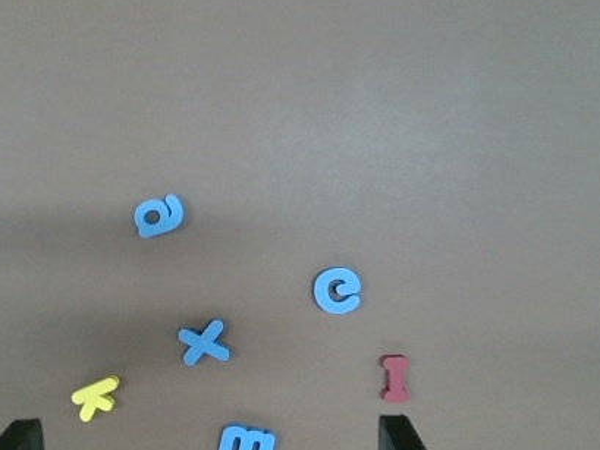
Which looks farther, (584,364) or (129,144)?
(584,364)

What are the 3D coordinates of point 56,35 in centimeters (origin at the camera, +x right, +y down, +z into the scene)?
(-16.6, -12.9, 37.2)

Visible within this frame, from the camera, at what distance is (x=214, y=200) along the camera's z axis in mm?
387

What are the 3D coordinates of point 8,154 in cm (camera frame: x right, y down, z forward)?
(-20.2, -4.9, 37.5)

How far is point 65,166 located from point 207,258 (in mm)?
117

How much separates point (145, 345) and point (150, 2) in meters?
0.236

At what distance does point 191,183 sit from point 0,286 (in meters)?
0.154

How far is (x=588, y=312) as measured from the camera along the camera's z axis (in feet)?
1.344

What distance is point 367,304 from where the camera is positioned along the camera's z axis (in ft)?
1.310

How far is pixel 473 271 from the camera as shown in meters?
0.402

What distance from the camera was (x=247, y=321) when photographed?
15.55 inches

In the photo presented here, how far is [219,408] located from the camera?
0.398m

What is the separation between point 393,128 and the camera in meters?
0.392

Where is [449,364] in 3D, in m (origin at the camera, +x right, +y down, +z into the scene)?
(0.103, 0.097, 0.406)

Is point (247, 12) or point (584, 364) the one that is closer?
point (247, 12)

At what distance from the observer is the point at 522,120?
1.302ft

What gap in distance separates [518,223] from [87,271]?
300mm

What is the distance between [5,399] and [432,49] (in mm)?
385

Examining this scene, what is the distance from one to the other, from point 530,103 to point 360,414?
0.799ft

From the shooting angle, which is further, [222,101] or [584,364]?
[584,364]

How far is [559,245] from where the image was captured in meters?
0.405
